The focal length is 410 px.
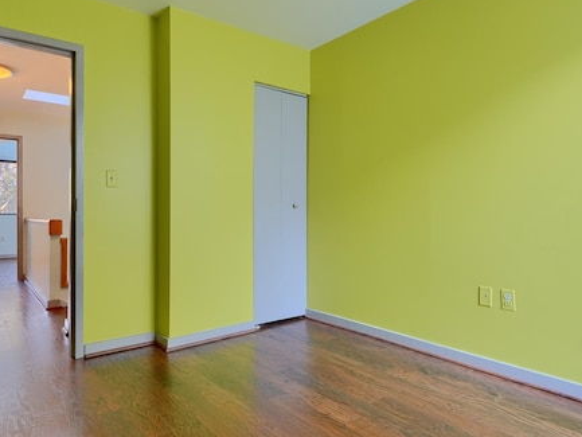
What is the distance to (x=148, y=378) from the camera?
2282 mm

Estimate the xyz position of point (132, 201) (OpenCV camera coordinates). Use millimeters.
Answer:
(-1117, -123, 2801)

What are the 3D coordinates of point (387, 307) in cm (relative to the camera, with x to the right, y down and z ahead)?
(69, 64, 301)

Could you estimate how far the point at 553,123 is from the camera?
7.25 ft

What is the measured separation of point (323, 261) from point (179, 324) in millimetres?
1311

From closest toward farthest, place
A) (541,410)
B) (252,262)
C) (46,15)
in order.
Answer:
(541,410), (46,15), (252,262)

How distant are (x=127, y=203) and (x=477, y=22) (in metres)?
2.52

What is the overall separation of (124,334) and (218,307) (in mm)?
676

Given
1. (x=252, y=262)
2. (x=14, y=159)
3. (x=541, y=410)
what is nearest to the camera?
(x=541, y=410)

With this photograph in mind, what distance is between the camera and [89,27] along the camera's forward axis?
2578 millimetres

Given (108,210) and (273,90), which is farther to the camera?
(273,90)

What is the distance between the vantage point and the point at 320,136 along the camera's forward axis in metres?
3.51

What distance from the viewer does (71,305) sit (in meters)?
2.59

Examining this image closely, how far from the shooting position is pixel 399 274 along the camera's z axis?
2922 mm

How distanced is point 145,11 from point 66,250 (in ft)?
7.59

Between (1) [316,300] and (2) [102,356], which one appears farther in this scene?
(1) [316,300]

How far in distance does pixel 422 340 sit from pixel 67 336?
250 cm

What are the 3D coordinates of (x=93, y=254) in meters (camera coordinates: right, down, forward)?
(-1.31, 0.24, 2.63)

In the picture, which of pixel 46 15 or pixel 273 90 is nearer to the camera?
pixel 46 15

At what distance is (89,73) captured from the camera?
8.47ft

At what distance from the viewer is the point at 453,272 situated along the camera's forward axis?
104 inches

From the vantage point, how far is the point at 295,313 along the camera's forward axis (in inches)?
141

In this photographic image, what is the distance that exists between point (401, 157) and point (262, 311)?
5.29 ft
